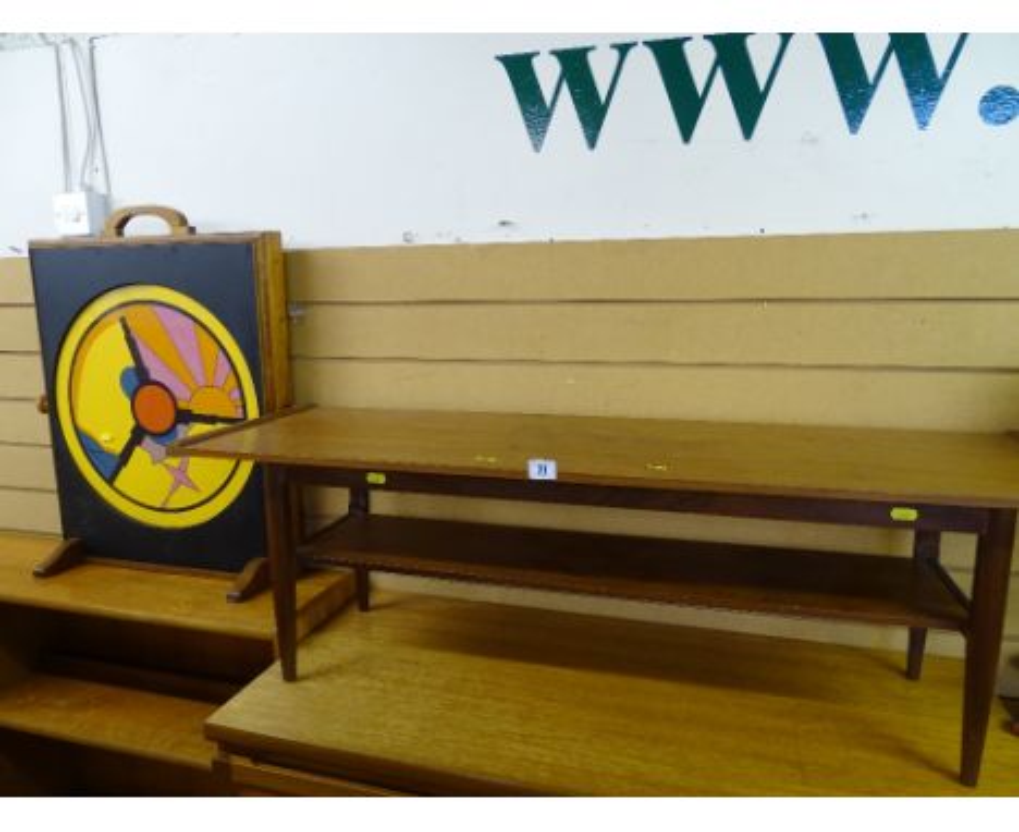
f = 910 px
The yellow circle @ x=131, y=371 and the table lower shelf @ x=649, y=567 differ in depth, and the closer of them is the table lower shelf.
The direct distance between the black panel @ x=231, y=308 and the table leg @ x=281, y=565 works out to 0.50 metres.
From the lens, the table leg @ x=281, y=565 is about 1.47 metres away.
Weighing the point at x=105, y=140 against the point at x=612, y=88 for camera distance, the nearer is the point at x=612, y=88.
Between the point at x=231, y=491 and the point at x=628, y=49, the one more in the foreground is the point at x=628, y=49.
